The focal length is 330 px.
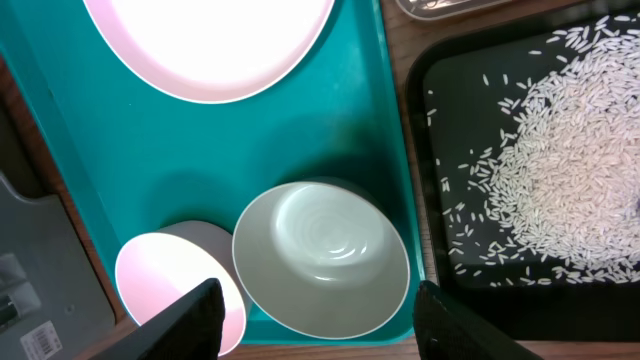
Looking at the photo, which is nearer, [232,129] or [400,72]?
[400,72]

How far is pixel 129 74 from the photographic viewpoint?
258 mm

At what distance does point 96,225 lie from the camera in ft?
1.021

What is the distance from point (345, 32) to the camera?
20.6 cm

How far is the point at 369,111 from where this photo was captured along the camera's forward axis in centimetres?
21.8

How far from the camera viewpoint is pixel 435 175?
0.220 meters

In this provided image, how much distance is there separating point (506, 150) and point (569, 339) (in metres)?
0.152

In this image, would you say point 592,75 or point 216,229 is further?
point 216,229

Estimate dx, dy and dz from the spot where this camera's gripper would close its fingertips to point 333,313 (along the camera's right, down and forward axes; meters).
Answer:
(0.013, 0.067, 0.149)

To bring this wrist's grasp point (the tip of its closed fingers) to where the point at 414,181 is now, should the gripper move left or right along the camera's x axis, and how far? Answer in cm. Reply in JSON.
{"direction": "right", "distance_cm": 6.8}

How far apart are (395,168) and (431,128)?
0.114 ft

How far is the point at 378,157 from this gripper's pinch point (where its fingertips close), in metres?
0.147

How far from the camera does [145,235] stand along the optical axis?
0.841 ft

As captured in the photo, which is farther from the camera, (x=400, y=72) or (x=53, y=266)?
(x=53, y=266)

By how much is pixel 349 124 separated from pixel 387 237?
86mm

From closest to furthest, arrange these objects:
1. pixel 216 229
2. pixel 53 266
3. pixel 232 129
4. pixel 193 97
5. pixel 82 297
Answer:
pixel 193 97
pixel 232 129
pixel 216 229
pixel 53 266
pixel 82 297

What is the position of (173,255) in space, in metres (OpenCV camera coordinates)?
(-0.135, 0.072, 0.303)

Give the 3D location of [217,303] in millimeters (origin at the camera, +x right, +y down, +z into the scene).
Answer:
(-28, 35, 90)

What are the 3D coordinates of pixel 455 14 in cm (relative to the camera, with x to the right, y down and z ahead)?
(8.0, -9.5, 18.6)

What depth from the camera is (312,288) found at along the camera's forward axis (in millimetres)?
264

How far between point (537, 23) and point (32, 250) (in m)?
0.439

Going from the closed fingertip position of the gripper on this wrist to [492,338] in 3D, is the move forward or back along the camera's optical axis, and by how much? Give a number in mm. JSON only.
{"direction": "back", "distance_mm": 34}

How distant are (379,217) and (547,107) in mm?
124

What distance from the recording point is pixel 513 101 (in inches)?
7.61

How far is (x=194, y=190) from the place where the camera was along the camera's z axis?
278 millimetres

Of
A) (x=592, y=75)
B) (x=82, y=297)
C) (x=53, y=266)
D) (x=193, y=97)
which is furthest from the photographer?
(x=82, y=297)
